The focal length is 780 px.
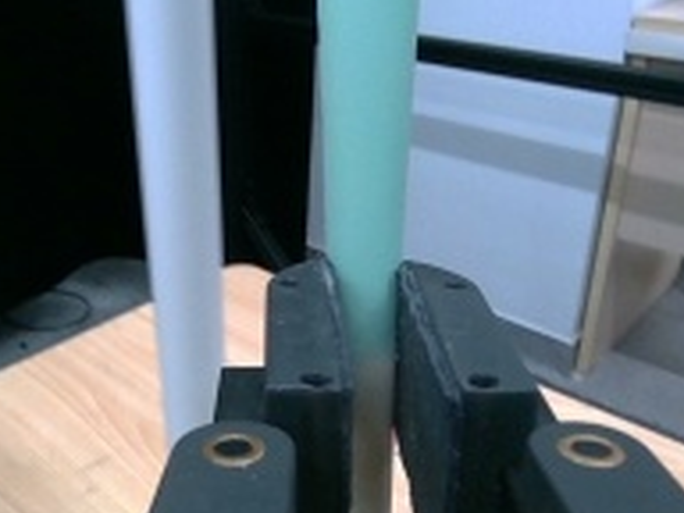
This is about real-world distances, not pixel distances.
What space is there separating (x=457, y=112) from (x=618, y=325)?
1.988ft

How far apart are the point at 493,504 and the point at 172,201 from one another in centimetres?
12.4

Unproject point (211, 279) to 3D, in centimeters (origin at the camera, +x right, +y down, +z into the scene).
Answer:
(-3.4, 0.6, 19.8)

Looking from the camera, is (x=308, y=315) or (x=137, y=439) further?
(x=137, y=439)

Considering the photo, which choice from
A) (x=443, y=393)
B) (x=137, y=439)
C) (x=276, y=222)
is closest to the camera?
(x=443, y=393)

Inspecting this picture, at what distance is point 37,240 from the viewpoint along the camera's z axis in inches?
67.42

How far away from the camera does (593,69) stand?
114.2 cm

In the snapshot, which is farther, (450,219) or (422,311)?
(450,219)

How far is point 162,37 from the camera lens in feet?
0.539

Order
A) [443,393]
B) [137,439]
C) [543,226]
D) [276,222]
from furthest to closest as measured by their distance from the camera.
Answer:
1. [276,222]
2. [543,226]
3. [137,439]
4. [443,393]

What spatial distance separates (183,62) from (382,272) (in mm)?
91

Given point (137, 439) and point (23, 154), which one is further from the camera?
point (23, 154)

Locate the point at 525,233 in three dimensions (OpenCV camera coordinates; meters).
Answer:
(0.380, -0.047, 1.640)

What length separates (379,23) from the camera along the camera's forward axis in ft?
0.269

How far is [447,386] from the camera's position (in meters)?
0.079

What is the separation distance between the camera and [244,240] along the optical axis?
67.93 inches

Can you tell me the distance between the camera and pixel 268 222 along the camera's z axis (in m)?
1.730

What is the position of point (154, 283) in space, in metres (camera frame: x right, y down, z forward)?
(-0.048, 0.007, 0.197)

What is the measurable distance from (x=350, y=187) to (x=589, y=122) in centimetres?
148.2

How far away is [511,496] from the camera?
0.077 meters

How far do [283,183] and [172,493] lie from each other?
1627 millimetres

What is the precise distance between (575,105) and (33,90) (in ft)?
3.569

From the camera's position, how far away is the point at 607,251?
1574 millimetres
